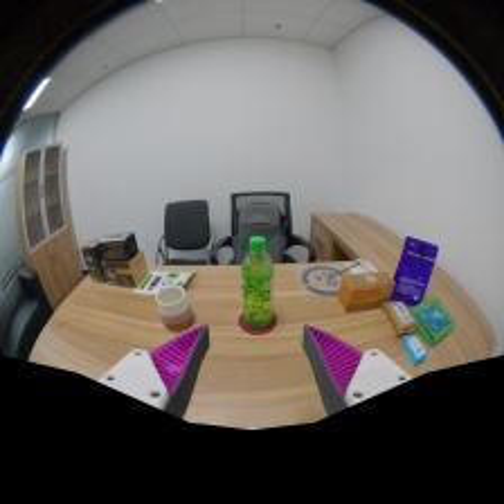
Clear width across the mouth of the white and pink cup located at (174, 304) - 2.6 in
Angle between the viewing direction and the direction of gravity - 65°
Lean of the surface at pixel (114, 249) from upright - 3°
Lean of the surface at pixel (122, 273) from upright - 1°
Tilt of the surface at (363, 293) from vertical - 2°
